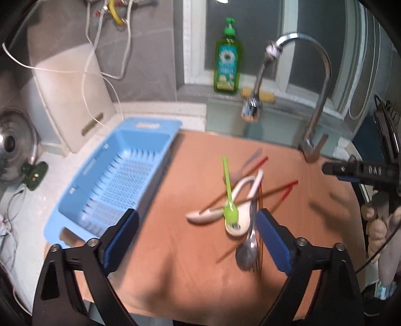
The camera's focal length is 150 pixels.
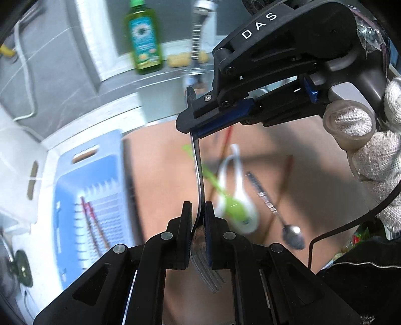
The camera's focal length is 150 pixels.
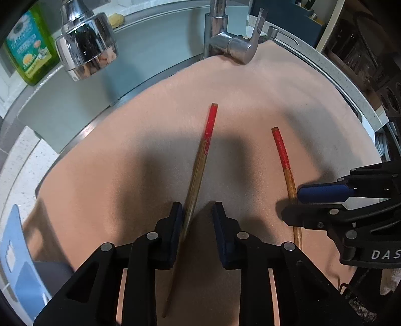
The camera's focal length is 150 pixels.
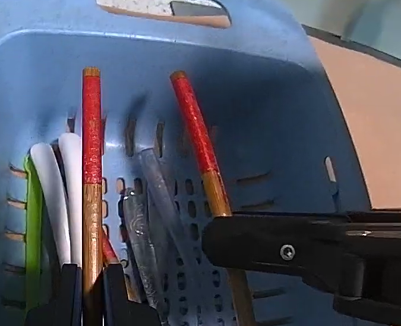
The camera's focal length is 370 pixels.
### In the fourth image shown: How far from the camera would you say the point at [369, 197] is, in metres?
0.167 m

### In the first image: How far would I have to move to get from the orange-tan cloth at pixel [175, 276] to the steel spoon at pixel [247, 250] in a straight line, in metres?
0.117 m

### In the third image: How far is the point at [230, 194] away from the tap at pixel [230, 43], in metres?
0.213 m

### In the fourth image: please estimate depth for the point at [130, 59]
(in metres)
0.167 m

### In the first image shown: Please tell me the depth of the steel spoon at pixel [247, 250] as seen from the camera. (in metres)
0.201 m

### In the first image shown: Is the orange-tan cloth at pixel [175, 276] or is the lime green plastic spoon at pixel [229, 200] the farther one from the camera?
the lime green plastic spoon

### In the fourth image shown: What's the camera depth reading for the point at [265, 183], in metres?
0.225 m

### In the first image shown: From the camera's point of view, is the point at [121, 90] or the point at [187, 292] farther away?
the point at [121, 90]

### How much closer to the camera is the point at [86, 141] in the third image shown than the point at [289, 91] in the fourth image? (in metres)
0.053 m

